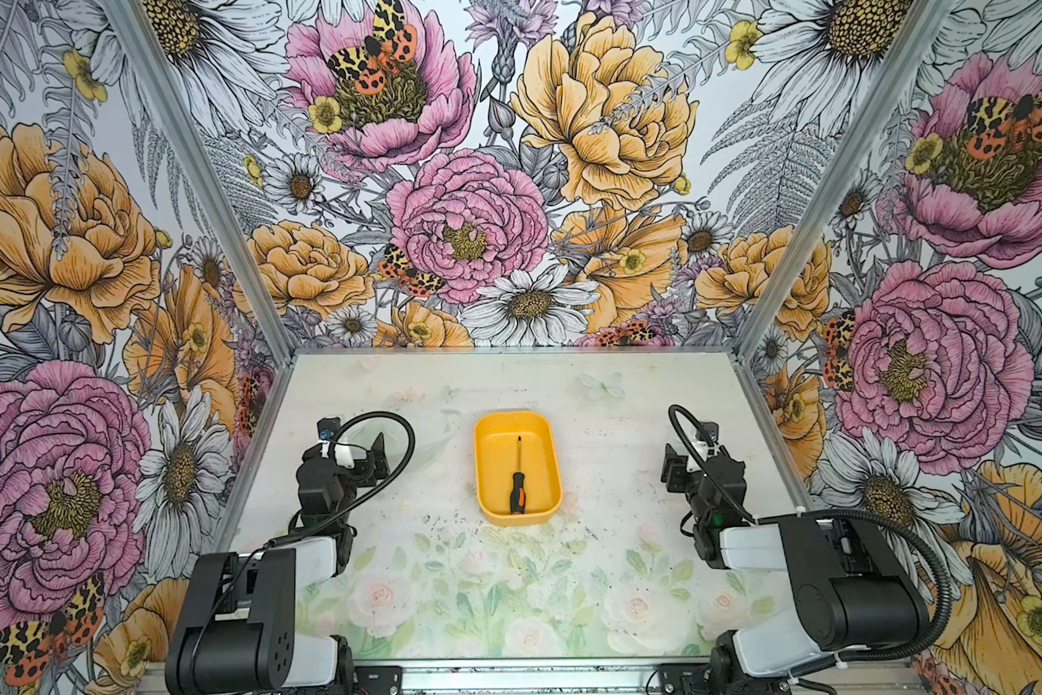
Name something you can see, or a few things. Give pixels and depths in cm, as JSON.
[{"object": "orange black handled screwdriver", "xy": [519, 496], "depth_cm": 93.9}, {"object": "yellow plastic bin", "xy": [495, 439], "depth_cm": 105.3}]
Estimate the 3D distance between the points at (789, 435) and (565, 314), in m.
0.589
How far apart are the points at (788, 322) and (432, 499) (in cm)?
89.7
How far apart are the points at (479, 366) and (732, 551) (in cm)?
73.2
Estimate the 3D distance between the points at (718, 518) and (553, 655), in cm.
34.7
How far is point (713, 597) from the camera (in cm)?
84.8
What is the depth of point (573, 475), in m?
1.010
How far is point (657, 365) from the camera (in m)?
1.223
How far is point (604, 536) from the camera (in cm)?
92.5
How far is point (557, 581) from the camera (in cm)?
87.1
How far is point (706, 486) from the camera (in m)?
0.751
